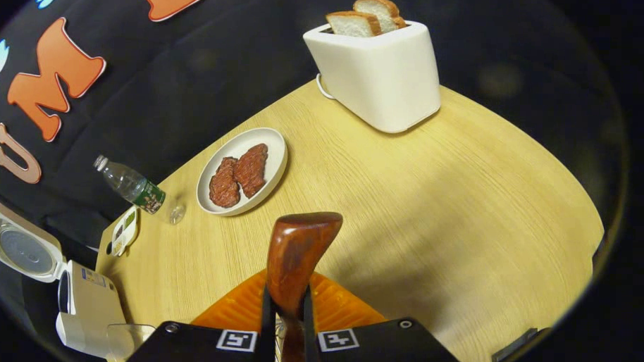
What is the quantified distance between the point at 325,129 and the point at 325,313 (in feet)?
1.12

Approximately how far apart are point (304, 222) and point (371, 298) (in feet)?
0.54

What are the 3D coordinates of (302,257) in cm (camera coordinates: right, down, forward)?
(-0.8, 3.9, 9.5)

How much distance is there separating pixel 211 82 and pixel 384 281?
54.5 centimetres

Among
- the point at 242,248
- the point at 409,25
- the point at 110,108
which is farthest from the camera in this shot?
the point at 110,108

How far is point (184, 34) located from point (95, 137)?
399 millimetres

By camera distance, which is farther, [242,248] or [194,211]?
[194,211]

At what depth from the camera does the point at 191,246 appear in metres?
0.34

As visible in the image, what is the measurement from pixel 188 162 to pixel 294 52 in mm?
436

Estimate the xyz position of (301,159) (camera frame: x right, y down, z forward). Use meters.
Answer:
(-0.032, -0.040, 0.364)

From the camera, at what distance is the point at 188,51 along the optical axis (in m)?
0.35

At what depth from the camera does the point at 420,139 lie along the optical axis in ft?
0.97

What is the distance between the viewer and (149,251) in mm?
374

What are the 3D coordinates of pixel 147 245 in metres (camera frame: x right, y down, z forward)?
(-0.397, 0.181, 0.388)

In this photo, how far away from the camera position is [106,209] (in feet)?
1.67

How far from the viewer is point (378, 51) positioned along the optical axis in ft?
0.64

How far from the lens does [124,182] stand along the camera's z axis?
287mm

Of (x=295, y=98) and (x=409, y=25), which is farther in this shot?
(x=295, y=98)

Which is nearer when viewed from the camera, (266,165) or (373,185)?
(373,185)

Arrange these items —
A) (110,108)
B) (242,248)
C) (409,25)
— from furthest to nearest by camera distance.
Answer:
(110,108)
(242,248)
(409,25)

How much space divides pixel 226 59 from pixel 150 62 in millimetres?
184

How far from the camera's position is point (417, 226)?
227 millimetres

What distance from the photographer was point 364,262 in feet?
0.74
